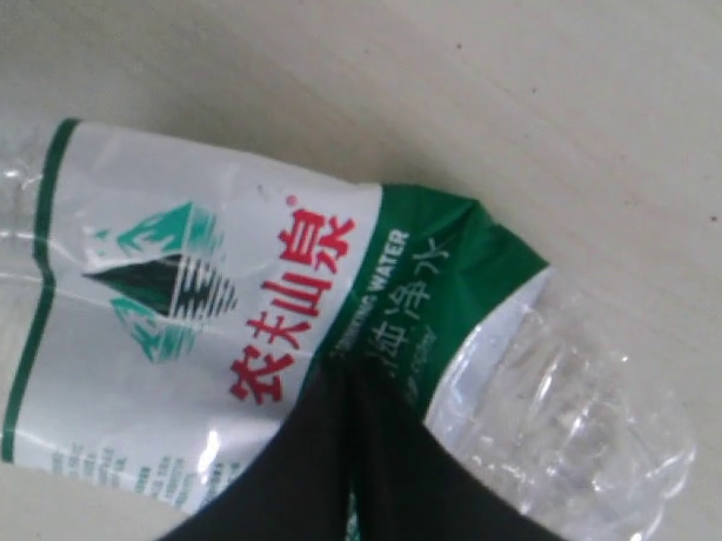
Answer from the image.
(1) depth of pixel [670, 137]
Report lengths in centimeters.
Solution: 9cm
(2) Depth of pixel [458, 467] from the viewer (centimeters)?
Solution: 8cm
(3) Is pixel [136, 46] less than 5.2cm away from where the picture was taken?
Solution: No
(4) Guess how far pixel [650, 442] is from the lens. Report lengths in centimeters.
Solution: 11cm
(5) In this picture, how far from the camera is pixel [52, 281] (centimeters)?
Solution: 10cm
